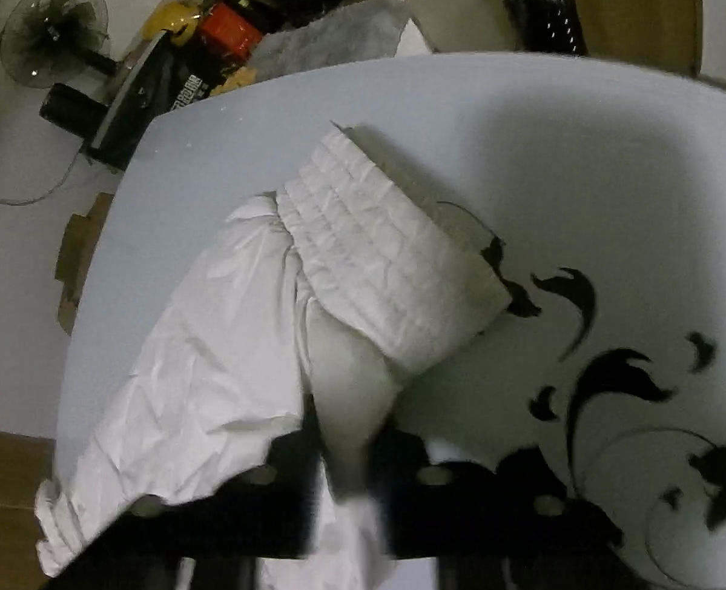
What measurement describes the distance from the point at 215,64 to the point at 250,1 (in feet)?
1.203

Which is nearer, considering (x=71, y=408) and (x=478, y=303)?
(x=478, y=303)

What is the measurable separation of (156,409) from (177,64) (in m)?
1.460

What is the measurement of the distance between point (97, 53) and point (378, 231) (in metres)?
1.707

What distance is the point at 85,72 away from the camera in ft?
3.261

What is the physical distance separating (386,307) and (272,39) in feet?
4.746

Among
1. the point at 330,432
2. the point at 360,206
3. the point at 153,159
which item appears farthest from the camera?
the point at 153,159

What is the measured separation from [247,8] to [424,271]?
174.0cm

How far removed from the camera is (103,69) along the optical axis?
1.049m

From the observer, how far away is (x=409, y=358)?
113 millimetres

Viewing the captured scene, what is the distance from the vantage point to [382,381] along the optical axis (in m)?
0.109

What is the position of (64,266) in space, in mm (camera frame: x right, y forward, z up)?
(-1211, 1159, 134)

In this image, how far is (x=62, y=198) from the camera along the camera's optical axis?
49.52 inches

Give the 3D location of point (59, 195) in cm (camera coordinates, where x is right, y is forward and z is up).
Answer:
(-138.1, 124.3, 48.2)

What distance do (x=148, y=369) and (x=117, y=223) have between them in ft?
0.898

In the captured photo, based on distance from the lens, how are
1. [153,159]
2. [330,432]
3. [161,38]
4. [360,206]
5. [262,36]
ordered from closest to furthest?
1. [330,432]
2. [360,206]
3. [153,159]
4. [161,38]
5. [262,36]

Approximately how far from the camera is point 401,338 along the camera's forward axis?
11.5 centimetres

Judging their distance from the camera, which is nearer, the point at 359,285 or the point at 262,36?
the point at 359,285

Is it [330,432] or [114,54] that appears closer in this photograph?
[330,432]

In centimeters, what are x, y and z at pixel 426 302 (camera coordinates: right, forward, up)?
(2.1, 12.0, -0.2)

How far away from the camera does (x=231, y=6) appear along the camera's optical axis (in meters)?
1.192

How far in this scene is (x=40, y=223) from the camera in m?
1.205

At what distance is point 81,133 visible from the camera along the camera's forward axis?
1034 mm
